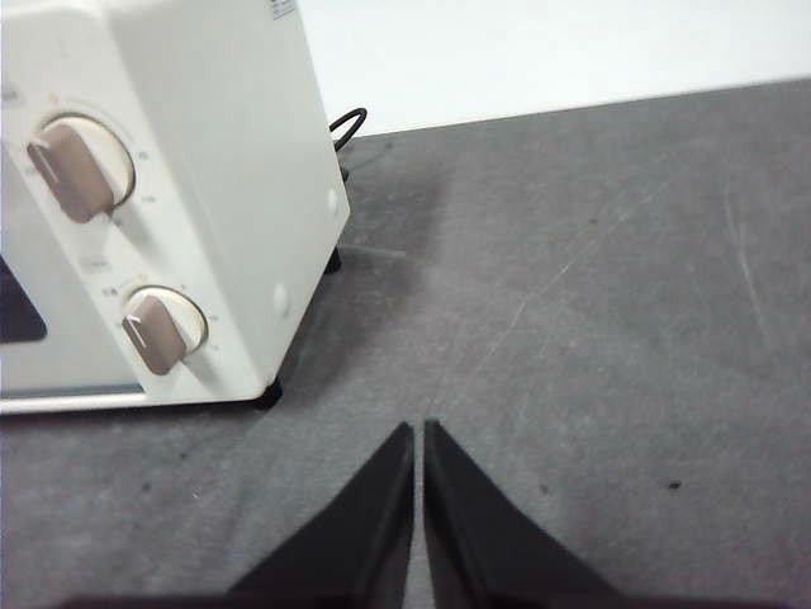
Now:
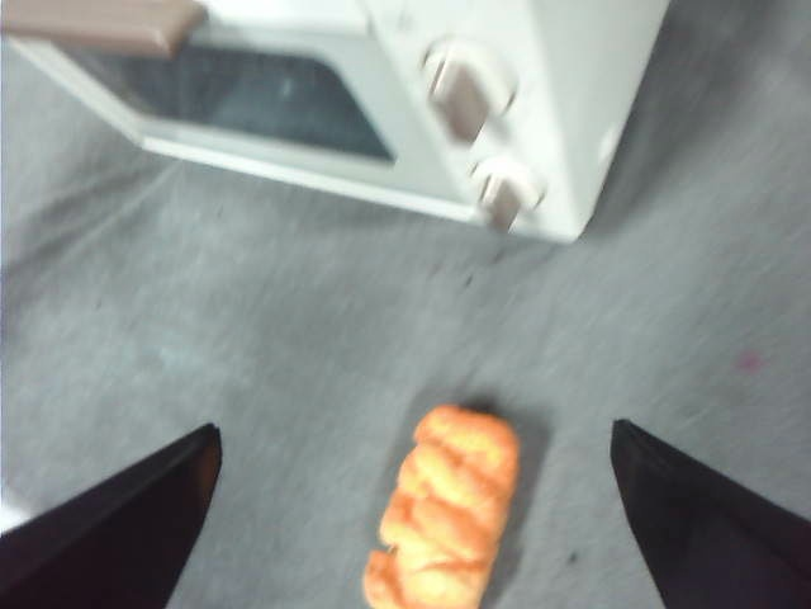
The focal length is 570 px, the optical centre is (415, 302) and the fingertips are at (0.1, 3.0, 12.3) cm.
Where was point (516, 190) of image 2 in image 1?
[166, 312]
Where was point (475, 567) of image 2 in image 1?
out of view
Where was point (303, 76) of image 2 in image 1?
out of view
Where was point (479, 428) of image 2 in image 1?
out of view
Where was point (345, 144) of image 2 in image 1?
out of view
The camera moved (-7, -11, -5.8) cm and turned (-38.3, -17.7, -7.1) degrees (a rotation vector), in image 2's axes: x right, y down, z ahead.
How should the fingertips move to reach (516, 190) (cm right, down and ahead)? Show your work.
Same point in image 1: (166, 312)
Lens distortion: small
With the camera's turn undone = (166, 312) rotated by (38.3, 17.7, 7.1) degrees = (353, -142)
Shift in y = -142 - 190 = -332 px
Pixels from centre = -142 - 302 = -444 px
Depth = (focal length * move down - pixels from centre * move ahead) / shift = (570 * (-11) - (-444) * (-5.8)) / (-332) = (-6270 - 2575.2) / (-332) = -8845.2 / (-332) = 26.6 cm
Right of the camera = (x - centre x) * depth / focal length = (516 - 415) * 26.6 / 570 = 4.7 cm
Down from the camera = (y - centre y) * depth / focal length = (190 - 302) * 26.6 / 570 = -5.2 cm
Offset = (right, down, depth) - fingertips = (4.7, -5.2, 26.6) - (0.1, 3.0, 12.3) = (4.6, -8.2, 14.3) cm
Would closing now pinch that exact spot? no
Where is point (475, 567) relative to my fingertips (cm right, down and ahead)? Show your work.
Same point in image 1: out of view, so can't triangulate
Estimated depth ≈ 26.8 cm
Right of the camera = (x - centre x) * depth / focal length = (475 - 415) * 26.8 / 570 = 2.8 cm
Down from the camera = (y - centre y) * depth / focal length = (567 - 302) * 26.8 / 570 = 12.5 cm
Offset = (right, down, depth) - fingertips = (2.8, 12.5, 26.8) - (0.1, 3.0, 12.3) = (2.7, 9.5, 14.5) cm
Would closing now pinch that exact spot? no
